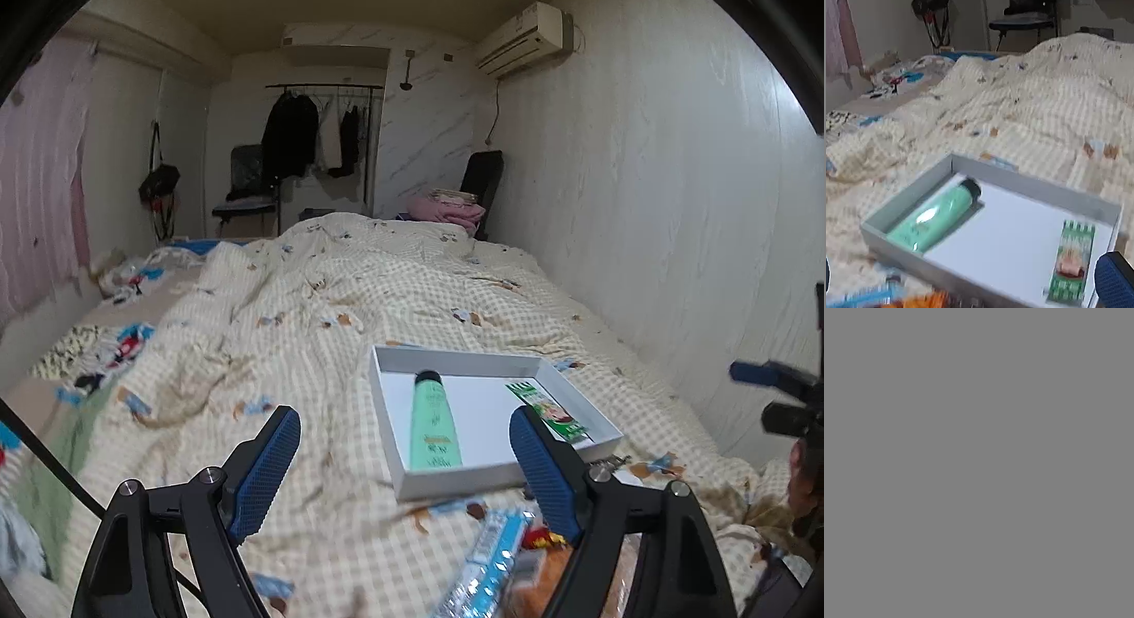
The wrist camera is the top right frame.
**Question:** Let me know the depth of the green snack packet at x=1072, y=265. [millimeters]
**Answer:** 324 mm

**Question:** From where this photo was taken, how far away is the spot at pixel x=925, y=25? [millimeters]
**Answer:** 2301 mm

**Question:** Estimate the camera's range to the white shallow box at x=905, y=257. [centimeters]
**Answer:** 32.2 cm

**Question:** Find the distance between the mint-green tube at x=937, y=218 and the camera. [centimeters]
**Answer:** 38.5 cm

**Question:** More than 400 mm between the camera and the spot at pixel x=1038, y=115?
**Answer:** yes

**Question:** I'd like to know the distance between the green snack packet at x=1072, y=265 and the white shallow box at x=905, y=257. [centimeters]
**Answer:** 17.9 cm

